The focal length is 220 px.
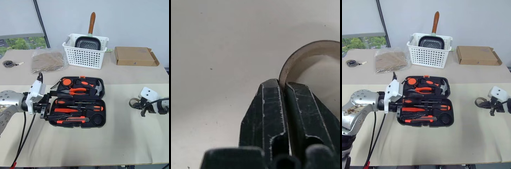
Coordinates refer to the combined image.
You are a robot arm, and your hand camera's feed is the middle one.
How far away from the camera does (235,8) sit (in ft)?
0.40

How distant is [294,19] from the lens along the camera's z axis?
123mm

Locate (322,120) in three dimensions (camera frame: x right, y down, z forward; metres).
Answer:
(0.022, 0.012, 0.070)

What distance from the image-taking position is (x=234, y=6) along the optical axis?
4.80 inches

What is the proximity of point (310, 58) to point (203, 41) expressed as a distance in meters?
0.06

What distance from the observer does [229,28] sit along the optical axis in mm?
120

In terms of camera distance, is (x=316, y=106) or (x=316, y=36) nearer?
(x=316, y=106)

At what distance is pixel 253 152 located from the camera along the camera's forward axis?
0.06 m

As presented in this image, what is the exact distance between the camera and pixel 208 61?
11.7cm

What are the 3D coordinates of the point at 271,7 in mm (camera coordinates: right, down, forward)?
(9, -44, 123)

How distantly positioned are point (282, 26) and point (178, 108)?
0.07 metres

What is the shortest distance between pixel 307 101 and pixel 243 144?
1.29 inches

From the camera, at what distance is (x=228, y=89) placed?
0.12 metres

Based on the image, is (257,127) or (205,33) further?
(205,33)

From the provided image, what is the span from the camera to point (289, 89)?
0.11 m

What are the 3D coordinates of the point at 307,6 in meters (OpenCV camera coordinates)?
(0.030, -0.045, 0.124)

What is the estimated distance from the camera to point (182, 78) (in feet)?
0.38

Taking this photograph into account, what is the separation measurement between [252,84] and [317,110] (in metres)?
0.05

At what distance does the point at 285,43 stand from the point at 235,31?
28 mm

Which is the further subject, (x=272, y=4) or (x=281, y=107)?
(x=272, y=4)
